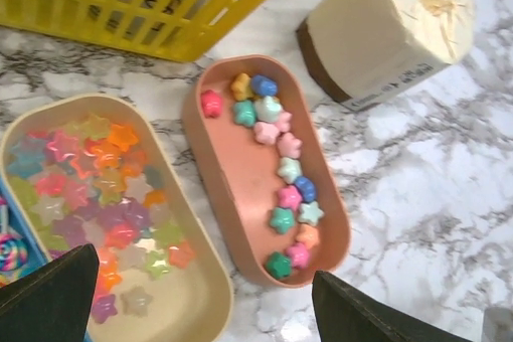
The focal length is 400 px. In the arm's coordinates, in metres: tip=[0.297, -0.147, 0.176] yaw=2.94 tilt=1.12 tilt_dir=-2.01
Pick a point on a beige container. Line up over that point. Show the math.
Beige container: at (372, 40)
Going straight down, the gripper lands at: (118, 294)
Gap right in the picture: about 0.187 m
Gap up in the picture: about 0.212 m
Picture right, in the arm's axes = (cos(yaw), sin(yaw)) = (cos(2.94), sin(2.94)) = (-0.980, 0.200)
Picture up, in the arm's axes = (-sin(yaw), cos(yaw)) = (-0.200, -0.980)
Move = gap right * picture right + gap up * picture up = 0.187 * (-0.980, 0.200) + 0.212 * (-0.200, -0.980) = (-0.226, -0.170) m
Goal = tip + move = (0.297, -0.147) + (-0.226, -0.170) = (0.071, -0.317) m
Distance to move = sqrt((-0.226)^2 + (-0.170)^2) = 0.283 m
Lined up before moving (within 0.02 m)? 0.283 >= 0.02, so no
